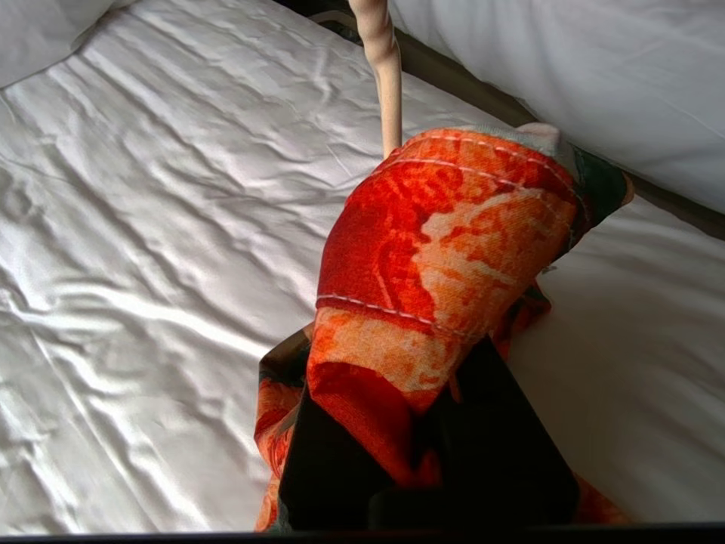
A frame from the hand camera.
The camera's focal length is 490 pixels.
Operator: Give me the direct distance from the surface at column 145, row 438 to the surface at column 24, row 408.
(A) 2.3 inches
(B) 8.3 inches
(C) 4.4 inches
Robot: (C)
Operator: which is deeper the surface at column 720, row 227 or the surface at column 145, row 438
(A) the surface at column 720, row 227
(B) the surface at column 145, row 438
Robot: (A)
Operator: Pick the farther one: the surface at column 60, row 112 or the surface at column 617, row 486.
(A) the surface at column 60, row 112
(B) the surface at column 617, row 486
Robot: (A)
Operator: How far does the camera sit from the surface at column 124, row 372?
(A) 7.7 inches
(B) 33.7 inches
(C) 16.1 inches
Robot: (C)
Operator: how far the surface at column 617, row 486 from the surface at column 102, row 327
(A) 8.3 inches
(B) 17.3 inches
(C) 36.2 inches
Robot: (B)
